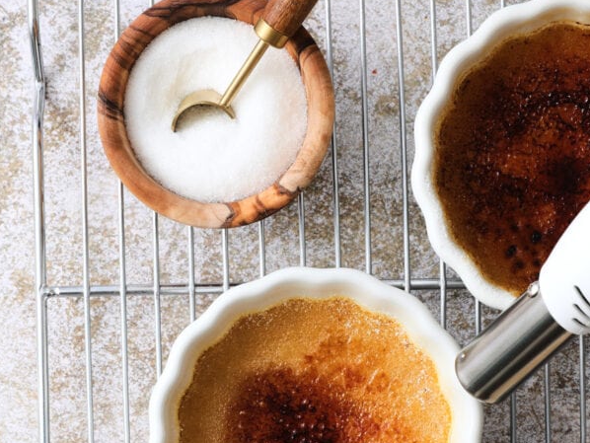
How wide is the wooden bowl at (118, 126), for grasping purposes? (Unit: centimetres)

about 7.9 centimetres

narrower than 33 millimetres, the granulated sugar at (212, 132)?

no

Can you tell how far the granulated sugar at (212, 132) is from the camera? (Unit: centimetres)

about 52.6 centimetres

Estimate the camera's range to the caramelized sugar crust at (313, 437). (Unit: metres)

about 0.536 metres

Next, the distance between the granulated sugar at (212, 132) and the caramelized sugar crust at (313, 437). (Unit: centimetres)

about 11.1 centimetres

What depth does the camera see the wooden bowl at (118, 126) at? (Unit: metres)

about 0.514 metres

